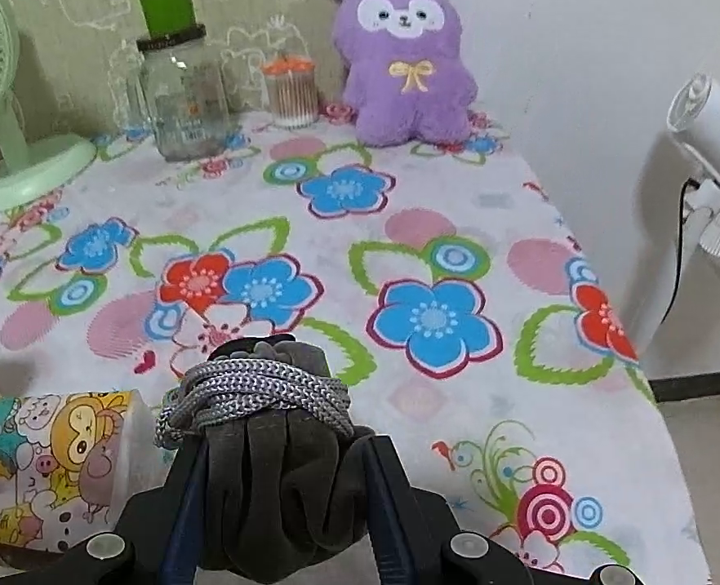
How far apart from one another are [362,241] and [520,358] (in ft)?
0.49

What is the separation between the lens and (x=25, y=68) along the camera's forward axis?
53.3 cm

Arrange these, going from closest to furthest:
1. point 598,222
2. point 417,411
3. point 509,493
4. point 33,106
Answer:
point 509,493, point 417,411, point 33,106, point 598,222

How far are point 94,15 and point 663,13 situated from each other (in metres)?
0.76

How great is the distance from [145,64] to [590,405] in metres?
0.49

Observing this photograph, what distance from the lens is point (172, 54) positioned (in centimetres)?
43.4

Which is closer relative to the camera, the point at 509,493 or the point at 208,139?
the point at 509,493

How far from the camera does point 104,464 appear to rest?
0.11 metres

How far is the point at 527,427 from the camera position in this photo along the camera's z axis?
0.24 meters

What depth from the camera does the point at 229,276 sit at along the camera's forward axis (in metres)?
0.34

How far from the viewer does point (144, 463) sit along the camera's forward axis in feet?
0.40

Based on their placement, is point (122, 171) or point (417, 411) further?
point (122, 171)

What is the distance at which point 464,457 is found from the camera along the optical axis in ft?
0.76

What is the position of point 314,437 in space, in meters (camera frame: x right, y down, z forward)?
(-0.010, 0.033, 0.110)

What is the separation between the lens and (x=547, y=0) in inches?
20.84

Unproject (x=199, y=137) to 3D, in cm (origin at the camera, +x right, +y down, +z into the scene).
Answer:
(-16.1, -16.3, 48.5)

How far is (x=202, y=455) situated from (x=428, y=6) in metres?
0.52

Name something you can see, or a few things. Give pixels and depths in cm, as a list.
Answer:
- pack [36, 458]: 11.1 cm
